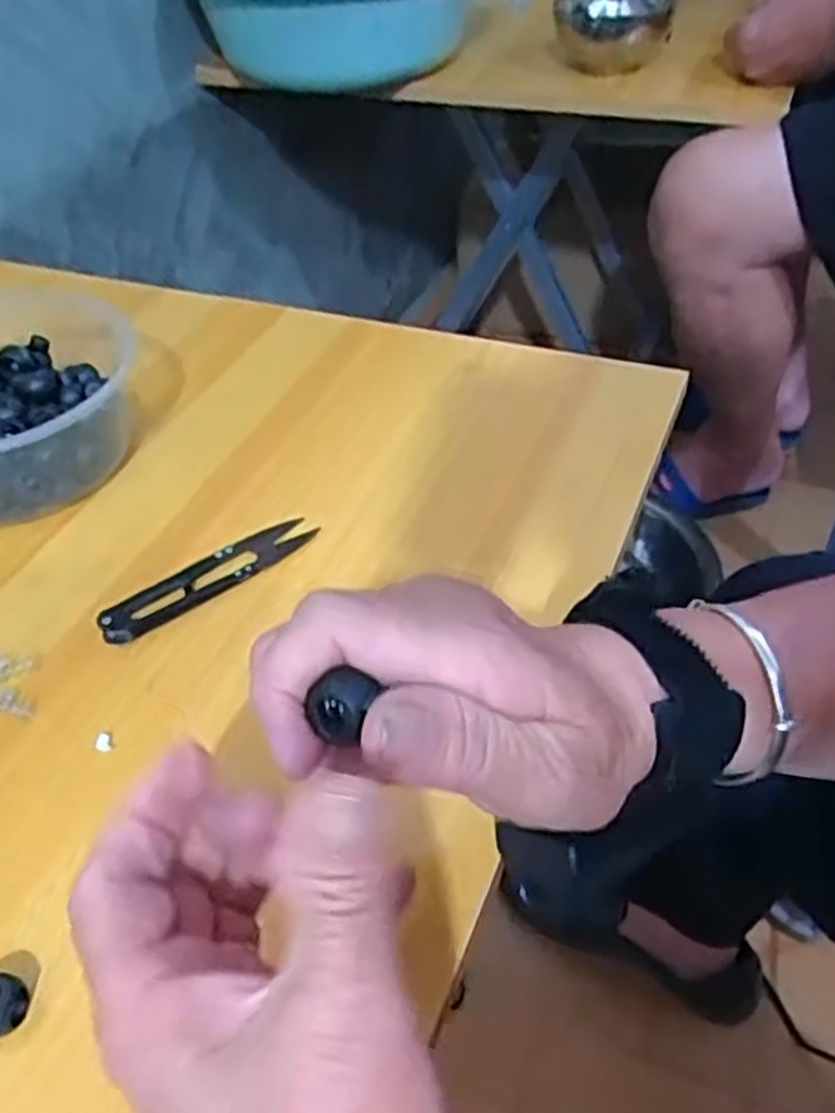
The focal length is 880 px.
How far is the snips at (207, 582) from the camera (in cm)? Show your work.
Endpoints: (102, 637), (313, 526)
Physical span ≈ 10.1 cm
Apparent span = √((313 - 102)² + (637 - 526)²) = 238 px
Distance from the camera = focal length · physical span / apparent span = 880 · 10.1 / 238 = 37.3 cm
